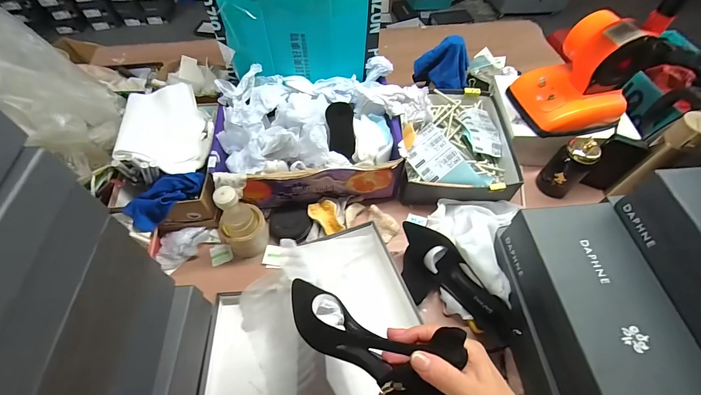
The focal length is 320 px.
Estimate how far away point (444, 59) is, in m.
0.825
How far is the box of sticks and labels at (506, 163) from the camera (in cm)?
81.2
